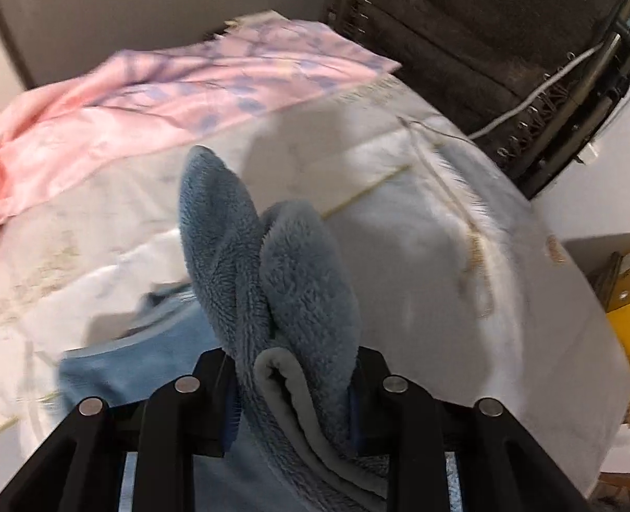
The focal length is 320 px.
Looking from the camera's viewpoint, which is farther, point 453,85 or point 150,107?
point 453,85

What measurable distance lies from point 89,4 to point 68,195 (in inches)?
15.19

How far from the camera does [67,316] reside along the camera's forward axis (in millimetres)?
272

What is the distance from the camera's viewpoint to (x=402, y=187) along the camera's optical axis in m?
0.375

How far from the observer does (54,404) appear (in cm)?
22.9

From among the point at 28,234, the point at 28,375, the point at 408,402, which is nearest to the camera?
the point at 408,402

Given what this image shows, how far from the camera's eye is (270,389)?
82 mm

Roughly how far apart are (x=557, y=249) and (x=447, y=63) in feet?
1.309

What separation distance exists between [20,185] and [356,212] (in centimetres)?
45.8

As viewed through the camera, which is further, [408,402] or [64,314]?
[64,314]

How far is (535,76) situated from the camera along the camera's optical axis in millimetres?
392

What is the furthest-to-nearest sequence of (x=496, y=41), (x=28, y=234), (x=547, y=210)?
(x=547, y=210) > (x=496, y=41) > (x=28, y=234)

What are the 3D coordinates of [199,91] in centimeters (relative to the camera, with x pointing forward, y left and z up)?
(38.3, 15.7, 22.8)

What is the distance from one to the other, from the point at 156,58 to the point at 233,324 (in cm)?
45.6

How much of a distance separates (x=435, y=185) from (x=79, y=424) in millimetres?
412

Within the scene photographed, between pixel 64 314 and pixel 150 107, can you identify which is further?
pixel 150 107

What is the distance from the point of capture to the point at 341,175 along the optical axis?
1.224 feet

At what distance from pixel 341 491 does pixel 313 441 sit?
0.069ft

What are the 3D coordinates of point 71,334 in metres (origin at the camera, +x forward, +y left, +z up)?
(0.265, 0.260, -0.089)

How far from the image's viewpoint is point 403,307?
0.315 meters

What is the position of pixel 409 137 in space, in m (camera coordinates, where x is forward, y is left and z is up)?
(0.412, -0.134, 0.164)

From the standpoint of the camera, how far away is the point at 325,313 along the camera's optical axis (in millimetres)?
88

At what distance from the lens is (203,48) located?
0.402 metres
